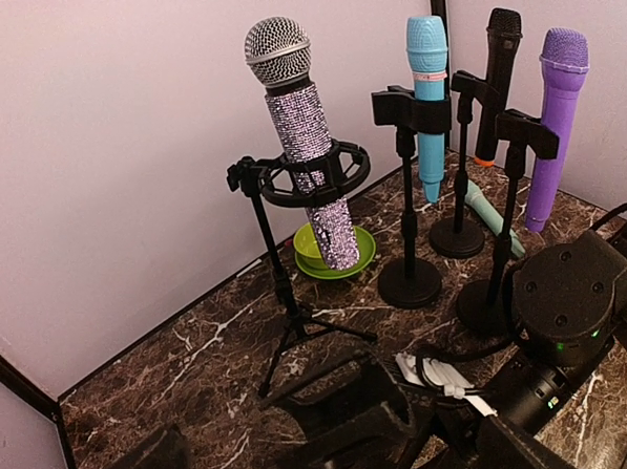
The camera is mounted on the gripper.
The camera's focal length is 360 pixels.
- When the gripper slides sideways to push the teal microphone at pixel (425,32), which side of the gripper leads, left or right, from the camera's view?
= right
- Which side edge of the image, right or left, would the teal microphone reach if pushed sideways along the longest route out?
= left
